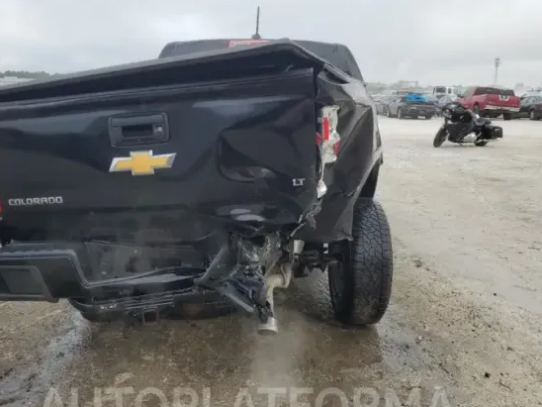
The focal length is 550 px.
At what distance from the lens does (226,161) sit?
95.8 inches

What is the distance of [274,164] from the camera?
2424 millimetres

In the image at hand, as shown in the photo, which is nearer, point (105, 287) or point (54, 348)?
point (105, 287)

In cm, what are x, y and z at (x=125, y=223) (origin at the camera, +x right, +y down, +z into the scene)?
(-69, 9, 255)

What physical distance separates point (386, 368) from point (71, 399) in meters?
1.72

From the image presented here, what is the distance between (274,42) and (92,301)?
4.73 ft

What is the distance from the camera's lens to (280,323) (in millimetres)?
3675

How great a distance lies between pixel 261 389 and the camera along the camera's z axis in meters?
2.90

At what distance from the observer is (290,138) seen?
2394mm

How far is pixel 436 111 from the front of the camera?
28702mm

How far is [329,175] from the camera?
8.70 ft

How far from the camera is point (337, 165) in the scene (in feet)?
8.90

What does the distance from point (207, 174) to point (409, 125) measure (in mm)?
22589

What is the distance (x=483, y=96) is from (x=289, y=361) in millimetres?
25240

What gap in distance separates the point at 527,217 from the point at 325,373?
14.8ft

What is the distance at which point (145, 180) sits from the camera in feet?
7.98

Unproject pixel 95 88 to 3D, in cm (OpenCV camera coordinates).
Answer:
(-80, -52, 245)

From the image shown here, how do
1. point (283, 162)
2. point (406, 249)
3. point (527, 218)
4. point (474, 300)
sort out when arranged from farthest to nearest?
point (527, 218) → point (406, 249) → point (474, 300) → point (283, 162)

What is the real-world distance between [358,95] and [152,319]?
1.57 m

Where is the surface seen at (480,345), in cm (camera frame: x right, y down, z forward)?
(128, 87, 341)

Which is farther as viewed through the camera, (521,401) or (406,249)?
(406,249)

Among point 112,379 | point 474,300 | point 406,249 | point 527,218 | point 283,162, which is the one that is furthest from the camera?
point 527,218

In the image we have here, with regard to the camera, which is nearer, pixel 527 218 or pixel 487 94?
pixel 527 218
